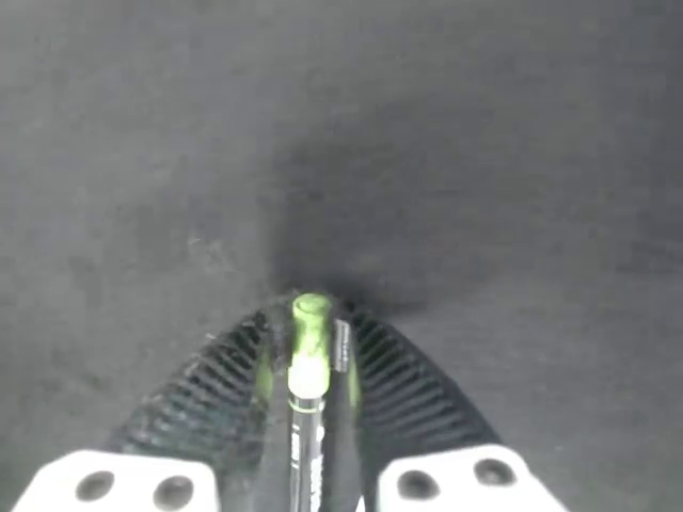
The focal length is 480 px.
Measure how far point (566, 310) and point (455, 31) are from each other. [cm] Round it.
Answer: 7
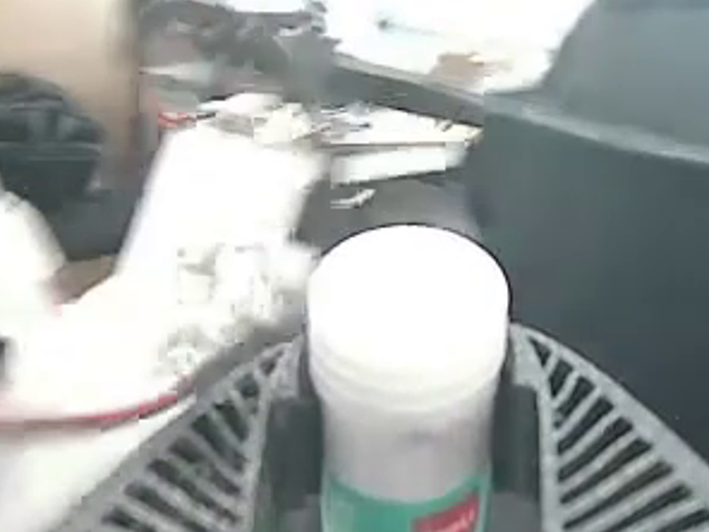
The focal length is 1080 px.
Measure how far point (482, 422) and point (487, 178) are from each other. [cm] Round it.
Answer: 80
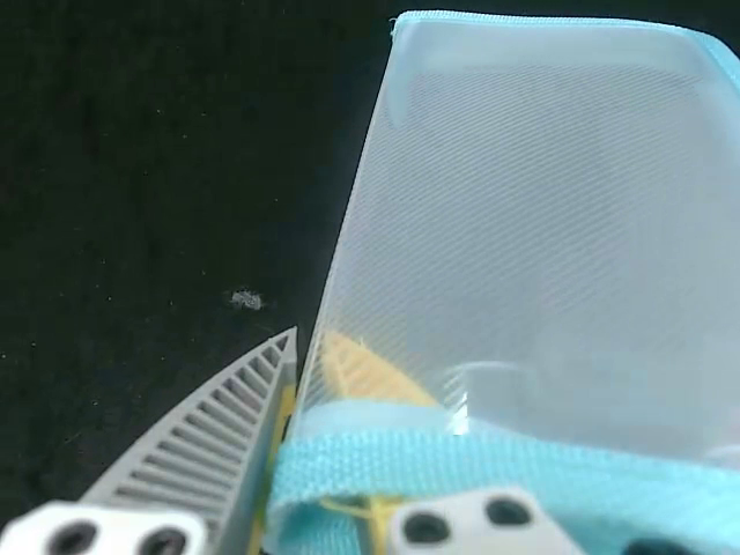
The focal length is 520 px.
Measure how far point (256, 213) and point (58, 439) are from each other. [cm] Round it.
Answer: 13
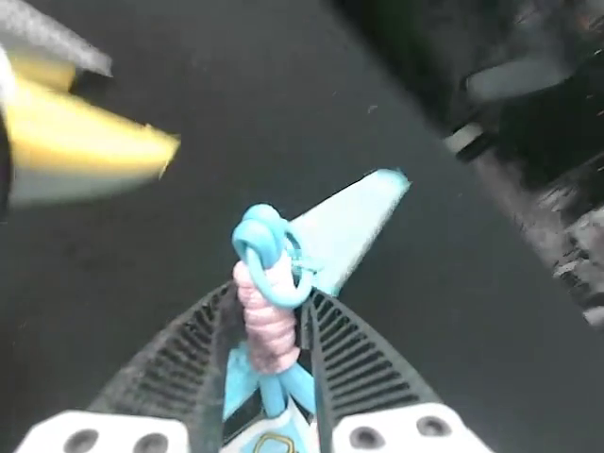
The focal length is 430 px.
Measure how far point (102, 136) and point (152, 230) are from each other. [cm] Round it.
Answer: 22
